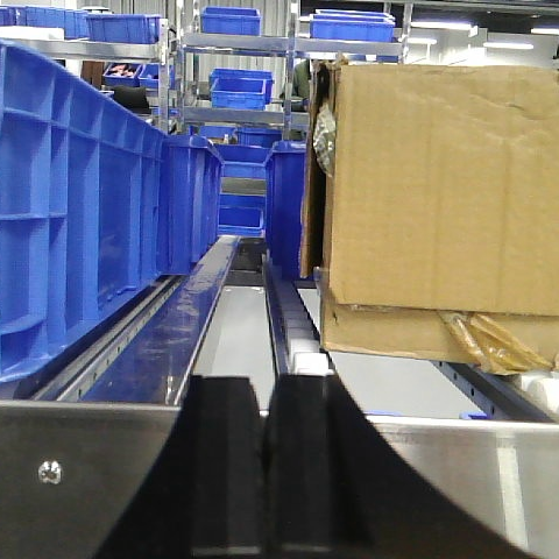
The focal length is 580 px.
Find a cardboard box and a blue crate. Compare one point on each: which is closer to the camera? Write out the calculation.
Cardboard box: pixel (485, 188), depth: about 37.8 cm
Blue crate: pixel (20, 210), depth: about 29.6 cm
Compare the depths: 29.6 < 37.8
Closer: blue crate
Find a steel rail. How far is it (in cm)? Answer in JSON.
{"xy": [43, 478], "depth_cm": 21.9}
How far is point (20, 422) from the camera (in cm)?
20.1
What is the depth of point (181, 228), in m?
0.74
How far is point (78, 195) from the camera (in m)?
0.37
